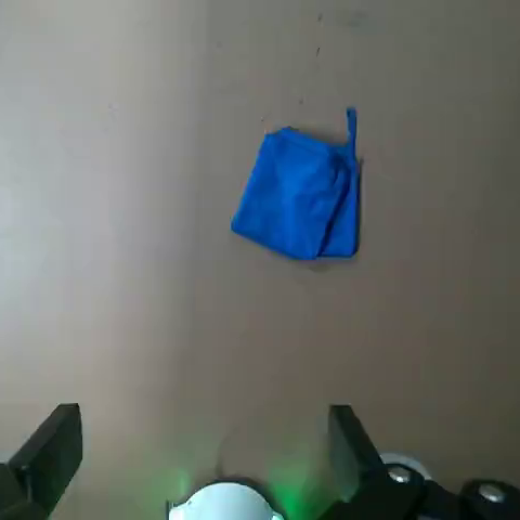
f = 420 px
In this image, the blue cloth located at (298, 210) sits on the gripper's right.
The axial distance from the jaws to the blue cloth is 39 cm.
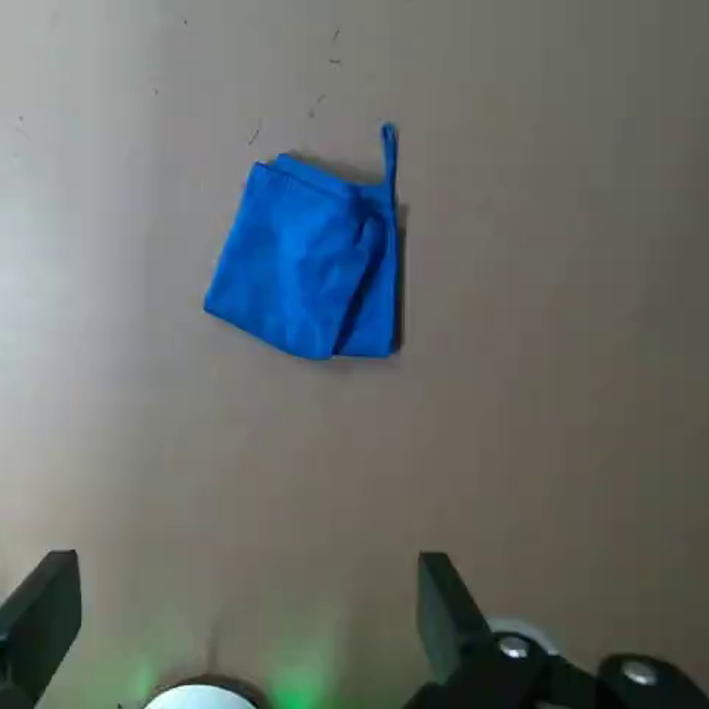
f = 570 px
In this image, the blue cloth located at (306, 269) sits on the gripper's right.
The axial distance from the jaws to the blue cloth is 32 cm.
